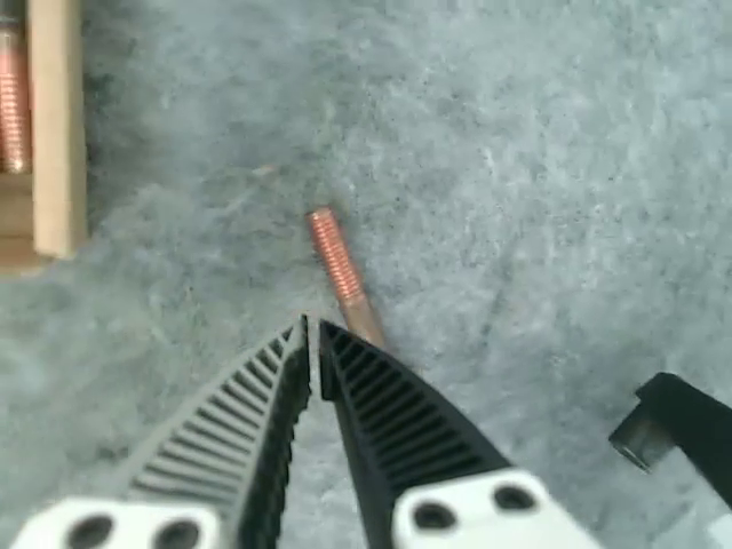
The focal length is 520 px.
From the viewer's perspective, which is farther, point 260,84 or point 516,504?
point 260,84

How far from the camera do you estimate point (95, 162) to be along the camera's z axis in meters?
0.15

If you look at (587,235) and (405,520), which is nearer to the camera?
(405,520)

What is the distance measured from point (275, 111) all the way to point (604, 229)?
0.444 ft

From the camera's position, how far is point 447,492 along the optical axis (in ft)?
0.25

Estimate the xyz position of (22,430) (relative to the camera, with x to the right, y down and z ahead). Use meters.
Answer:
(-0.099, 0.047, 0.154)

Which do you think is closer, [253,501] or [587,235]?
[253,501]

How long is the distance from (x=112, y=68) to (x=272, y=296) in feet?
0.27

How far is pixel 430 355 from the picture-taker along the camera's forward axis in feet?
0.64

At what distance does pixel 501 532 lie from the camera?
70 millimetres

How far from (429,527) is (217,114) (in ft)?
0.42

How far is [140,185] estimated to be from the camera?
0.15m

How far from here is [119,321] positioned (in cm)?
15.7

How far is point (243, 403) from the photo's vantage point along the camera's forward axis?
99 millimetres

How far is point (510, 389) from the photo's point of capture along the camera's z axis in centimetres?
20.7

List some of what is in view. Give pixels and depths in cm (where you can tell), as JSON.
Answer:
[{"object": "cardboard box", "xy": [56, 127]}, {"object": "copper bolt", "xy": [340, 271], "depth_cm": 17.0}]

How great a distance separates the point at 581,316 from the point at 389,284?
84mm

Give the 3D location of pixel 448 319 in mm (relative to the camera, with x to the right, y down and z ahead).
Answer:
(34, 17, 194)
